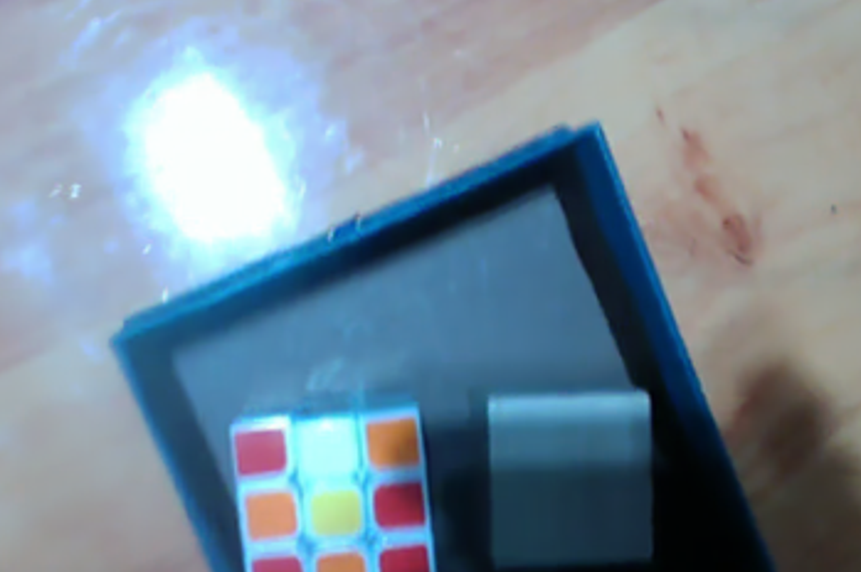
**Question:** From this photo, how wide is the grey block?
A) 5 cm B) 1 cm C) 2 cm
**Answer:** A)

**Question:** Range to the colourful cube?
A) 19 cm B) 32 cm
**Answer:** B)

